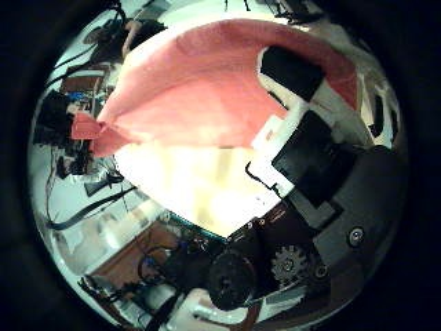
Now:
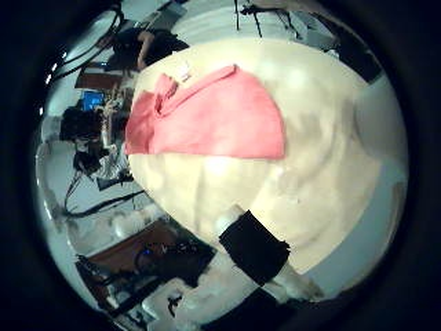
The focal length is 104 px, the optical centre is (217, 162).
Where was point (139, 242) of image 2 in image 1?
[138, 249]
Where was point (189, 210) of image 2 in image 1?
[197, 199]
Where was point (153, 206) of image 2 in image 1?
[149, 202]
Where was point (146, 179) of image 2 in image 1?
[137, 172]
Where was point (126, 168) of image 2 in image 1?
[113, 170]
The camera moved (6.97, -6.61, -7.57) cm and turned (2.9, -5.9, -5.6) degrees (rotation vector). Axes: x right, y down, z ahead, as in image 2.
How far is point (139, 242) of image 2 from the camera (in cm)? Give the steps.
Match in image 1: (138, 249)
Lens distortion: too large to triangulate
Estimated depth ≈ 110.0 cm
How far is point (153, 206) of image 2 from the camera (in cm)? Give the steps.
Match in image 1: (149, 202)
Lens distortion: too large to triangulate
Estimated depth ≈ 50.8 cm
